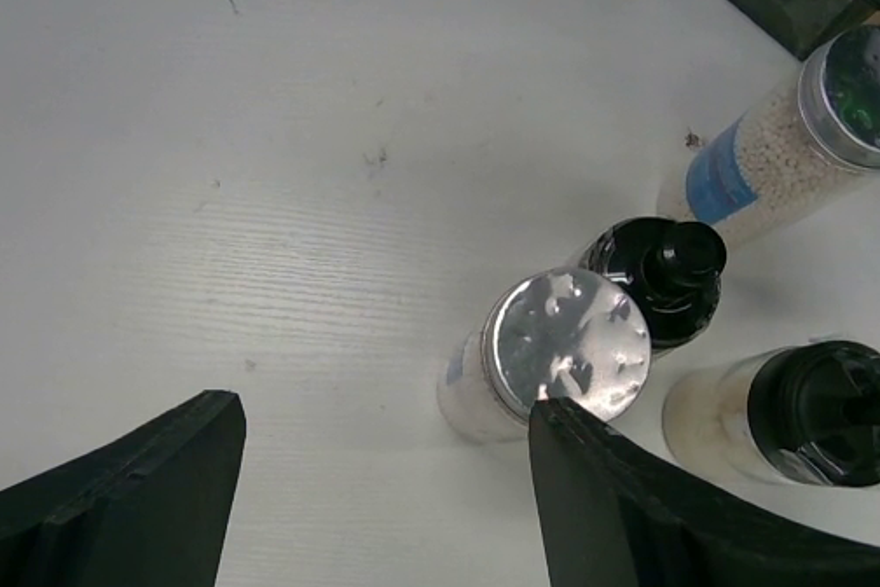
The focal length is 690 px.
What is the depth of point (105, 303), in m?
0.372
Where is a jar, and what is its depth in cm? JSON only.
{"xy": [872, 100], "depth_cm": 26.2}
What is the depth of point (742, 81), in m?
0.427
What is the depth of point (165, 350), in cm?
36.9
